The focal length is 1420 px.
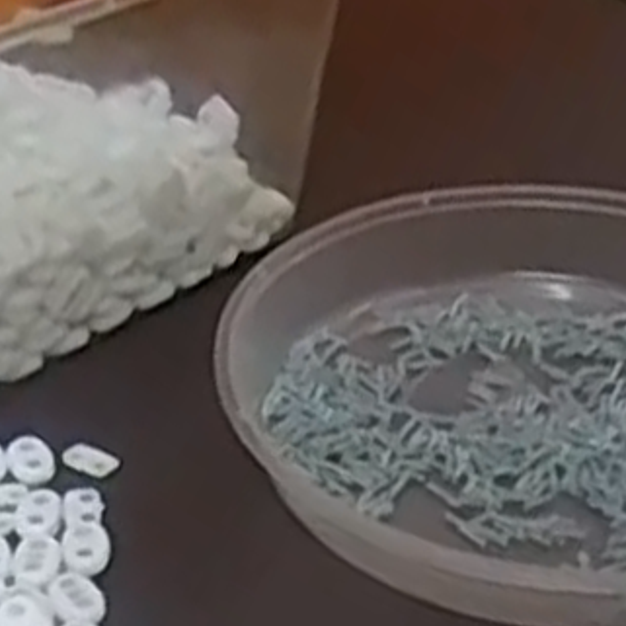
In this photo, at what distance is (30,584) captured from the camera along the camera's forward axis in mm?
435

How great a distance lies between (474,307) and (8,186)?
18.8 centimetres

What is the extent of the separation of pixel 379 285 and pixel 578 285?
8.2 cm

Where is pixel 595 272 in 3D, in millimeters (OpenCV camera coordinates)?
(117, -16, 596)

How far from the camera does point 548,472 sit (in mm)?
490

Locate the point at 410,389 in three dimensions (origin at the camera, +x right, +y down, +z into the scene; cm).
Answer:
(3.6, 2.9, 53.2)

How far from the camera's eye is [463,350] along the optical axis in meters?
0.553

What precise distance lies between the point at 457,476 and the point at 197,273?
0.520 ft

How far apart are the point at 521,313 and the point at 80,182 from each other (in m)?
0.181

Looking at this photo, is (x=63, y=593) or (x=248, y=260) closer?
(x=63, y=593)

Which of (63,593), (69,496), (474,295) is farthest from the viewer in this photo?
(474,295)

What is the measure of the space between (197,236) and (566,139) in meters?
0.461

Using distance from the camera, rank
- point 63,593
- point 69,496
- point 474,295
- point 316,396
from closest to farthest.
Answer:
point 63,593 → point 69,496 → point 316,396 → point 474,295

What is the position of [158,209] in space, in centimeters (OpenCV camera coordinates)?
(-5.9, -3.9, 55.1)

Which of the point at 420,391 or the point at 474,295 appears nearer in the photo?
the point at 420,391

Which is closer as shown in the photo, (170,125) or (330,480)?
(330,480)

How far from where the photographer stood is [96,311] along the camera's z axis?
0.549 m

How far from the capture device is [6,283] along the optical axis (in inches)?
19.76

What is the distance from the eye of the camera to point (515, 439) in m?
0.504

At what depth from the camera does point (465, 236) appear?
59.4 centimetres

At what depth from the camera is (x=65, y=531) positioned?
1.511 feet

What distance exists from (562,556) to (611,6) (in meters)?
0.538

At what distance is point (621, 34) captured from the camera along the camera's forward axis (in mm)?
907
